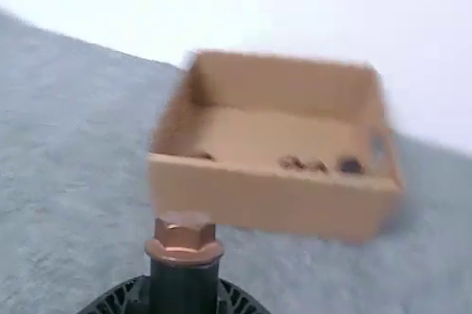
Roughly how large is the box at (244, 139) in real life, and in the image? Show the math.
Real span: about 19.6 cm
Opposite edges: (155, 129), (395, 157)
Span in the image = sqrt((395 - 155)^2 + (157 - 129)^2) = 242 px
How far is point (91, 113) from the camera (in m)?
0.47
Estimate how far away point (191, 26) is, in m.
0.51
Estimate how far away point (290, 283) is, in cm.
32.7
